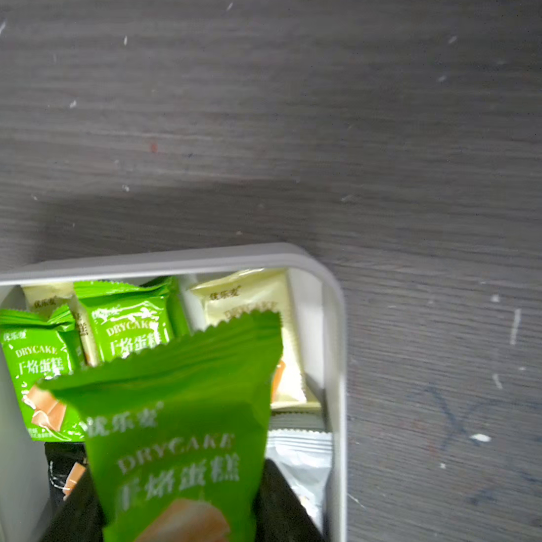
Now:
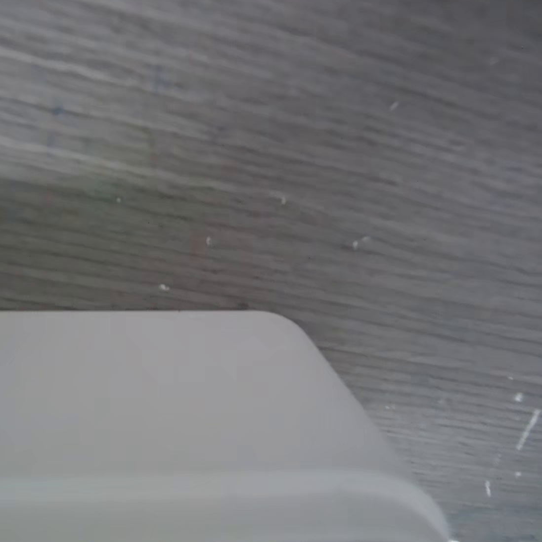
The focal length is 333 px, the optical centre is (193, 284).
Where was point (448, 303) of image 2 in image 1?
[414, 230]
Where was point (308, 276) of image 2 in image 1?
[319, 220]
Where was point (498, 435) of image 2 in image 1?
[488, 332]
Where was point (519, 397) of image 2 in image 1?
[496, 298]
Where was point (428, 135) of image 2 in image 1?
[374, 136]
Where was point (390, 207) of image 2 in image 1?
[360, 177]
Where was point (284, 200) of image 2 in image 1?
[299, 180]
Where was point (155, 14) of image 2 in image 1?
[230, 109]
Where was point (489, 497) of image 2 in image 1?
[501, 390]
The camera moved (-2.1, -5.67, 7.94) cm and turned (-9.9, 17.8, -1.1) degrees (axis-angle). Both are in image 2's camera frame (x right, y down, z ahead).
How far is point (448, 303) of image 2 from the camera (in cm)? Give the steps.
Match in image 1: (414, 230)
Lens distortion: small
With the camera's turn undone = (414, 230) rotated by (9.9, -17.8, 1.1) degrees = (294, 183)
Disparity in x = 294 - 448 = -154 px
Pixels from centre = 294 - 193 = 101 px
Depth = (focal length × move right - pixels from centre × move ahead) / disparity = (333 × (-2.1) - 101 × 7.94) / (-154) = (-699.3 - 801.94) / (-154) = -1501.24 / (-154) = 9.7 cm
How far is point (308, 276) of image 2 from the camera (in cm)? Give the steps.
Match in image 1: (319, 220)
Lens distortion: small
With the camera's turn undone = (319, 220) rotated by (9.9, -17.8, 1.1) degrees = (215, 165)
Disparity in y = 165 - 276 = -111 px
Pixels from centre = 165 - 284 = -119 px
Depth = (focal length × move down - pixels from centre × move ahead) / disparity = (333 × (-5.67) - (-119) × 7.94) / (-111) = (-1888.11 - (-944.86)) / (-111) = -943.25 / (-111) = 8.5 cm
